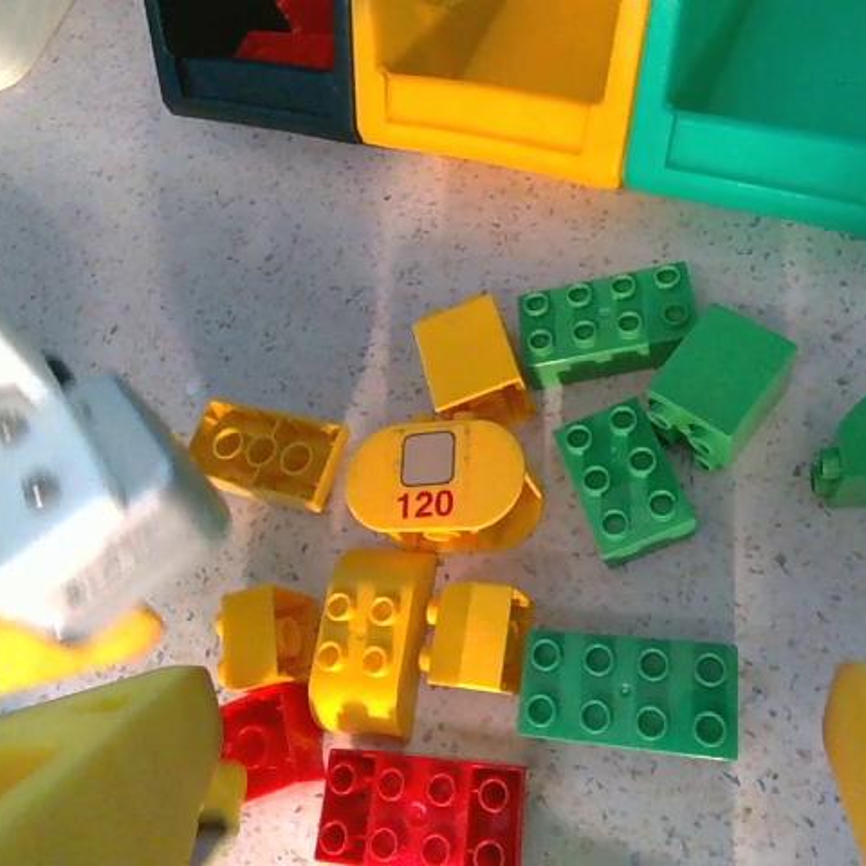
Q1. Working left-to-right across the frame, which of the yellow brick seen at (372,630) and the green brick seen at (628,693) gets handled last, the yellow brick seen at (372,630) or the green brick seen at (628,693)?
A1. the green brick

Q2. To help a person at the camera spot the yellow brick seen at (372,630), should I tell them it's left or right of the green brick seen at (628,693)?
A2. left

